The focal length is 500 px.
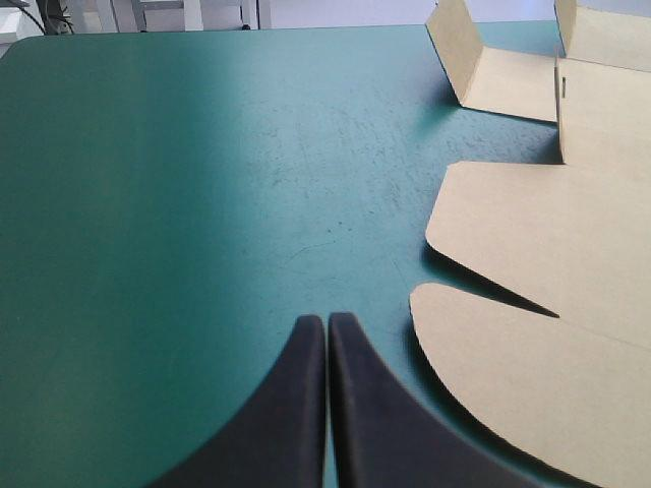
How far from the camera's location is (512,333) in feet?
1.08

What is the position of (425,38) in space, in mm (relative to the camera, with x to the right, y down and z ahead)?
(148, -257, 718)

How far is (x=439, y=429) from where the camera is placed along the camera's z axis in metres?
0.07

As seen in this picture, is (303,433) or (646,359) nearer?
(303,433)

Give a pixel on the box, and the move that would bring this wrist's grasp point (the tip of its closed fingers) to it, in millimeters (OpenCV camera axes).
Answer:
(549,235), offset (181, -18, 284)

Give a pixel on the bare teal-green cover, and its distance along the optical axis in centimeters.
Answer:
(153, 224), 40.9 centimeters

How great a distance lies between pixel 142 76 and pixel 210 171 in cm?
22.3

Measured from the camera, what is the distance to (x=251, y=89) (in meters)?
0.59

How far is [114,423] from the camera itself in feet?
0.93

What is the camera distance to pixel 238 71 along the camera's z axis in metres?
0.63

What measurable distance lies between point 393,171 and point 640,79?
14.76 inches

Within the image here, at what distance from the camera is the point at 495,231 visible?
1.334 ft

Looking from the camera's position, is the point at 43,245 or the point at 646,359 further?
the point at 43,245

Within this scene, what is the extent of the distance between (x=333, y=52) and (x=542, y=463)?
549 mm

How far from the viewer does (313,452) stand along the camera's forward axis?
6.7 centimetres

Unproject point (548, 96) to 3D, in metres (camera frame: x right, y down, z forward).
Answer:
(0.262, -0.142, 0.586)

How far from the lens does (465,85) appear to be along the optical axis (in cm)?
59.1

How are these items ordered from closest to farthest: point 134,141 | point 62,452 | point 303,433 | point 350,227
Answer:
1. point 303,433
2. point 62,452
3. point 350,227
4. point 134,141

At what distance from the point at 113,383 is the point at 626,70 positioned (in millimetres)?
671
